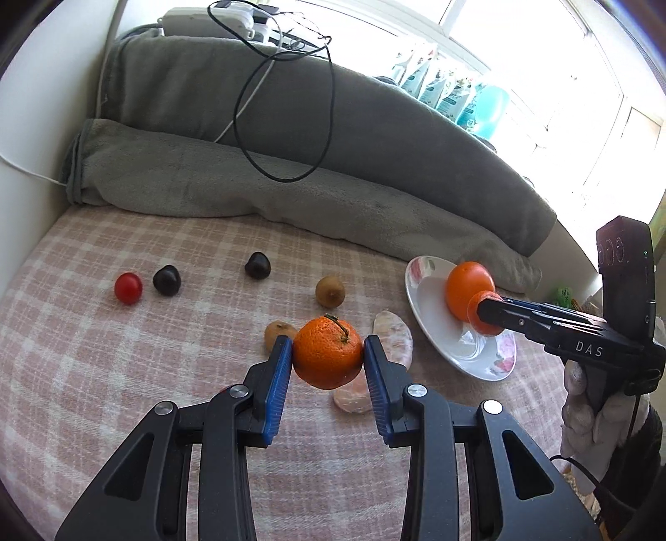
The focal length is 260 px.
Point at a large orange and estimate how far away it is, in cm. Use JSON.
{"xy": [327, 353], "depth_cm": 10.8}
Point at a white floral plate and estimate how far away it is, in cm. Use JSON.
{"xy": [484, 357], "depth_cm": 24.7}
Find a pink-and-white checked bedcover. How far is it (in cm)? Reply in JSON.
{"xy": [172, 346], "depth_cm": 15.4}
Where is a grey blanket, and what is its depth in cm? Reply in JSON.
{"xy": [121, 166], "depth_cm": 19.2}
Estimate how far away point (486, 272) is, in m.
0.27
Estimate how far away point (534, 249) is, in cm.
43.3
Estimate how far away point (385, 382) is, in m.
0.09
